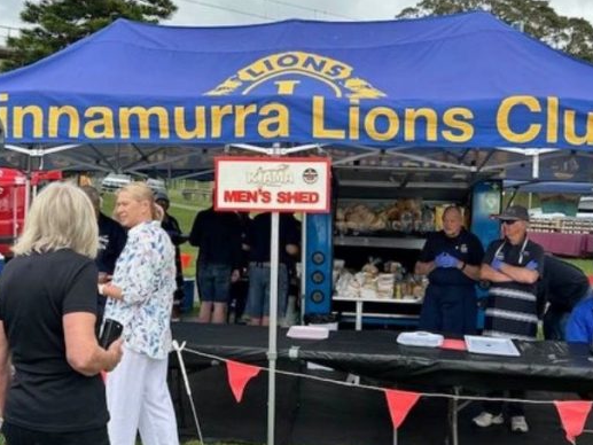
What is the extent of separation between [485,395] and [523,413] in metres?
0.40

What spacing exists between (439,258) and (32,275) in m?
3.91

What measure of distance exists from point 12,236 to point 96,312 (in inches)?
562

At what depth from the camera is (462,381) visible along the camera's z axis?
4.16 metres

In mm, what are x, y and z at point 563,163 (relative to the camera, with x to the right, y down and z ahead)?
(2751, -607, 7106)

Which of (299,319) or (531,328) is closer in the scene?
(531,328)

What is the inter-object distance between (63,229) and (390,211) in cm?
534

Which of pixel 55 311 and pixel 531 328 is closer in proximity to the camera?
pixel 55 311

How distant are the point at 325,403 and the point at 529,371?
198 cm

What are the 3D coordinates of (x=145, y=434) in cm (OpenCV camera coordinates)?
(-84, 118, 386)

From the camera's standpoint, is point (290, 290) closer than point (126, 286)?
No

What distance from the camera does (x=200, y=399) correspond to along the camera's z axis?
556 cm

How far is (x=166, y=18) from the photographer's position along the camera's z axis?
84.1 ft

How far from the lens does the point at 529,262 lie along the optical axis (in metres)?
4.82

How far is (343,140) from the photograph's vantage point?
13.3 feet

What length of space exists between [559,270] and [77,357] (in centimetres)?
467

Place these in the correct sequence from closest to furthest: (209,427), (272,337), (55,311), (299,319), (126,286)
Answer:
(55,311), (126,286), (272,337), (209,427), (299,319)

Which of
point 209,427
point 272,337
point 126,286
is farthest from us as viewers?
point 209,427

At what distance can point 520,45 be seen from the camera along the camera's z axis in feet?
17.3

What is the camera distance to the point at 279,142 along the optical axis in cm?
412

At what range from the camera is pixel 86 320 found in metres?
2.21

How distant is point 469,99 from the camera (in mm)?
4133

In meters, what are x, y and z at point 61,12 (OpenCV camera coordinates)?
(-8.18, -7.33, 24.35)
